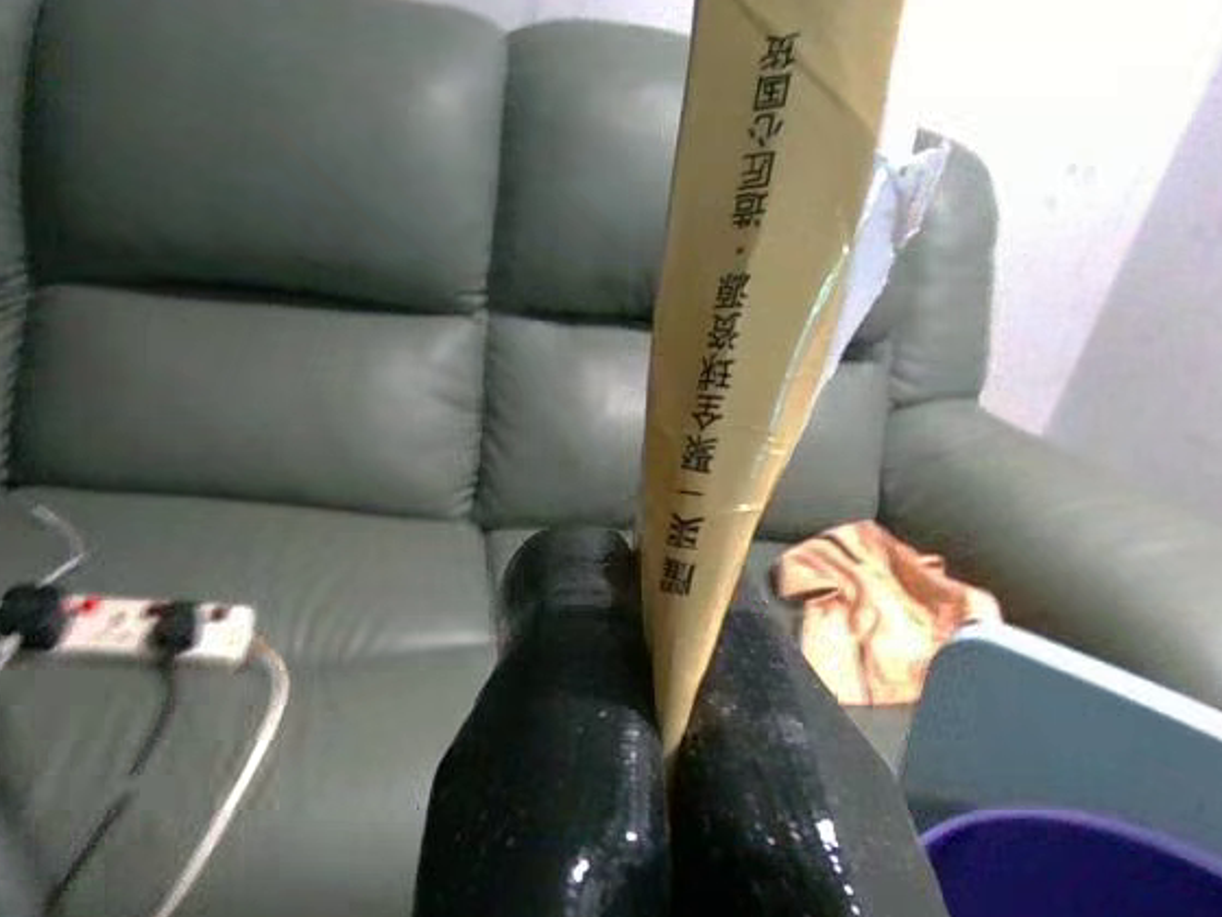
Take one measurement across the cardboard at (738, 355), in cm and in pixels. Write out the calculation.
Real size ≈ 1.2 cm
Edge pixels: (653, 341), (821, 369)
Size in the image = sqrt((821 - 653)^2 + (369 - 341)^2) = 170 px
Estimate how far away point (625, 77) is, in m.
0.980
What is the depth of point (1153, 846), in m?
0.479
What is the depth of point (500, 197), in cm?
98.7
